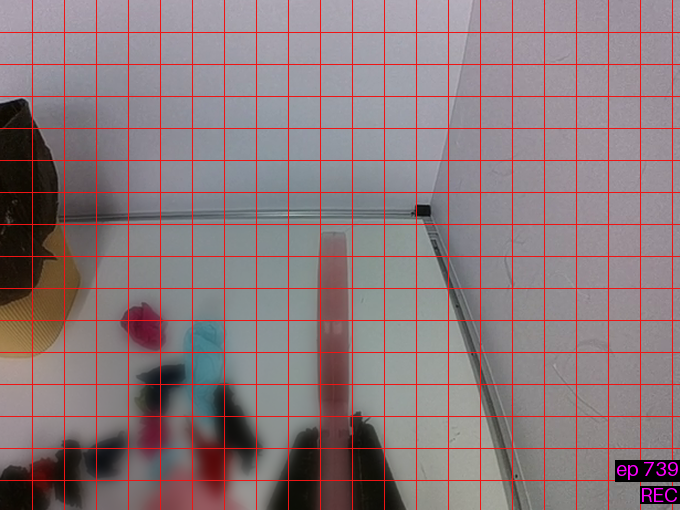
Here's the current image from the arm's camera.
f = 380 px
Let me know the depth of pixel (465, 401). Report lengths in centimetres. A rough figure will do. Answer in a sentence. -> Relative to the camera, pixel (465, 401) sits at a depth of 44cm.
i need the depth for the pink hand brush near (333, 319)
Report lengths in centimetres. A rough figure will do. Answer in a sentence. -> The range from the camera to the pink hand brush near (333, 319) is 12cm.
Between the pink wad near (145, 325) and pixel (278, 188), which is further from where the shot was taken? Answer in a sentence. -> Between pixel (278, 188) and the pink wad near (145, 325), the greater distance from the camera belongs to pixel (278, 188).
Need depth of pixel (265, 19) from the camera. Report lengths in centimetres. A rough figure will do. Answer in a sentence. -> The image puts pixel (265, 19) at a depth of 49cm.
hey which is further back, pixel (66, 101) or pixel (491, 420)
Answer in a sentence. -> Between pixel (66, 101) and pixel (491, 420), the object deeper in the scene is pixel (66, 101).
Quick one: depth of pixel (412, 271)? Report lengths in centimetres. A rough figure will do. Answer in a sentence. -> Measured from the camera, pixel (412, 271) is 60cm away.
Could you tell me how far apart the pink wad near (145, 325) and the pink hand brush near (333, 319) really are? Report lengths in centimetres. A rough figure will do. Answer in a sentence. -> As the crow flies, the pink wad near (145, 325) to the pink hand brush near (333, 319) is 44cm.
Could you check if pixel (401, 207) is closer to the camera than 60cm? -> no
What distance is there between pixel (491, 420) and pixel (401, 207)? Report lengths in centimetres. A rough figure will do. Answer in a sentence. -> Going straight from pixel (491, 420) to pixel (401, 207) covers 46cm.
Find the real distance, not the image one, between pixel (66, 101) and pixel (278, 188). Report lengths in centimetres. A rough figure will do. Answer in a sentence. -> Pixel (66, 101) and pixel (278, 188) are 44cm apart.
